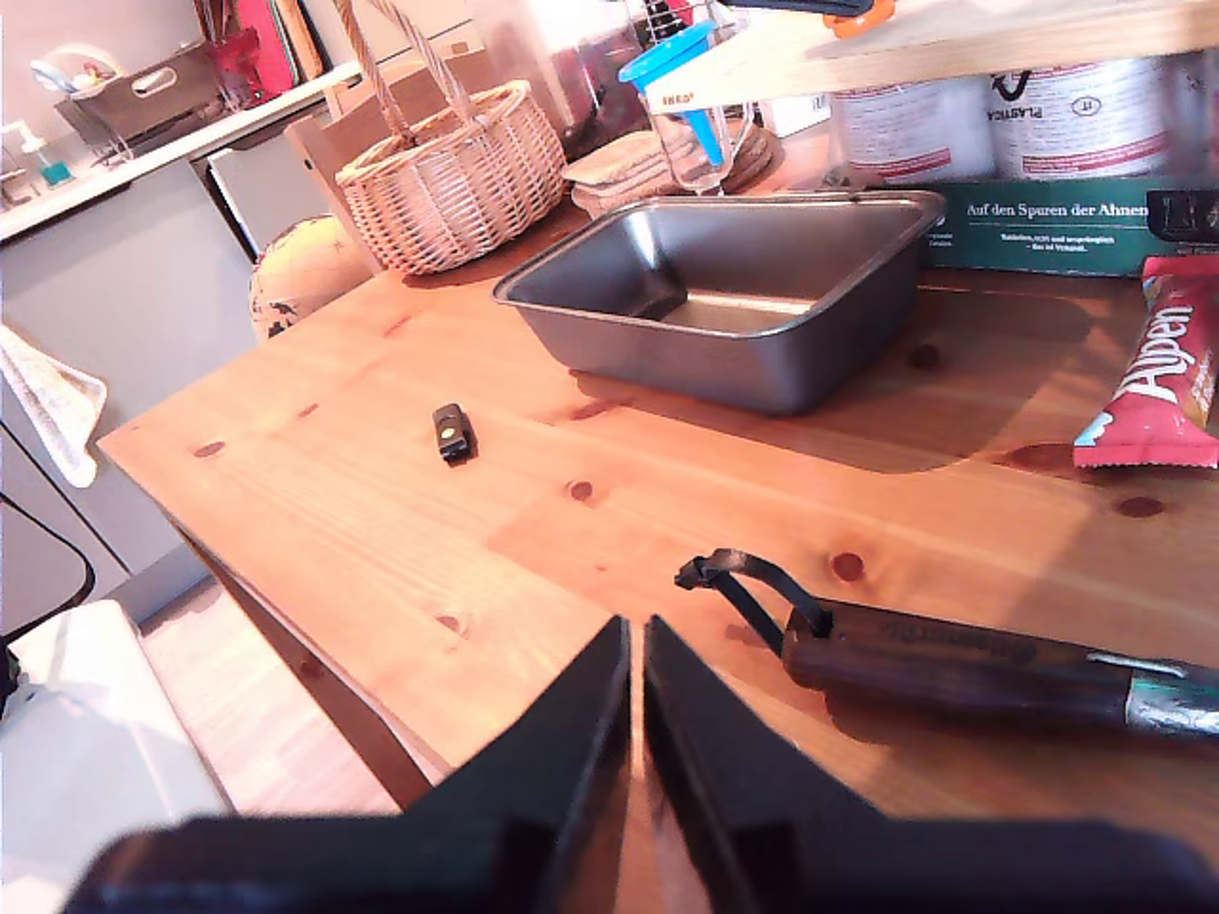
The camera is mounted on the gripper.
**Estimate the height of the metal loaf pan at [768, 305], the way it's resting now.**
Roughly 6.4 cm.

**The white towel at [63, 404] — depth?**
Roughly 190.2 cm.

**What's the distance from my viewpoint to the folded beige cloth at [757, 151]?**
Roughly 78.7 cm.

